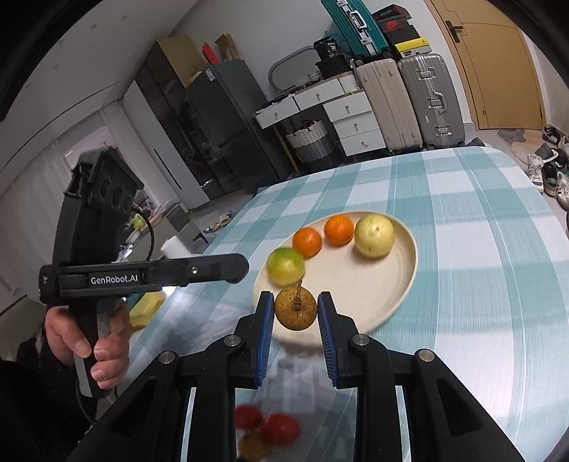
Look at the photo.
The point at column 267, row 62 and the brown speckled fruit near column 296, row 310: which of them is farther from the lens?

The point at column 267, row 62

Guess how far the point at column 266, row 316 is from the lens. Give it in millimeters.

96 millimeters

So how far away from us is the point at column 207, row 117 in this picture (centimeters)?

208.1 centimeters

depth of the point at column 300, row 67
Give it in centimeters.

166.4 centimeters

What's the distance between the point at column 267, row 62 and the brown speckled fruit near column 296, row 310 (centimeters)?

269.1 centimeters

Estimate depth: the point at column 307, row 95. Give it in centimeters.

149.5 centimeters

